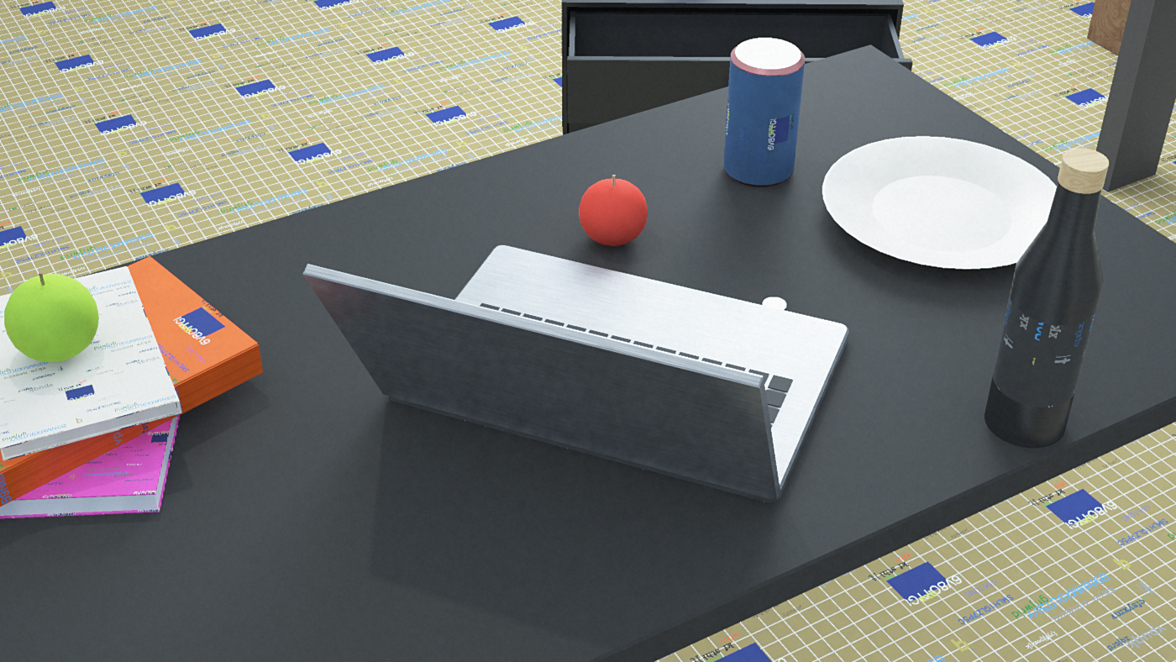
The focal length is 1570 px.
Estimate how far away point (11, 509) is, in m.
1.096
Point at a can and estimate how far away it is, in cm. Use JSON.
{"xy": [763, 112], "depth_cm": 139.1}
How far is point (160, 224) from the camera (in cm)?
305.7
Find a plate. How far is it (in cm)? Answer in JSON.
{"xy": [939, 201], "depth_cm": 141.9}
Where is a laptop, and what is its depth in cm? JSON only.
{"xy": [596, 373], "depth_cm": 100.7}
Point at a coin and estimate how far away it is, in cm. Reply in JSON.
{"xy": [774, 303], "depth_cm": 129.8}
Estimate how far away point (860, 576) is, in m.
2.329
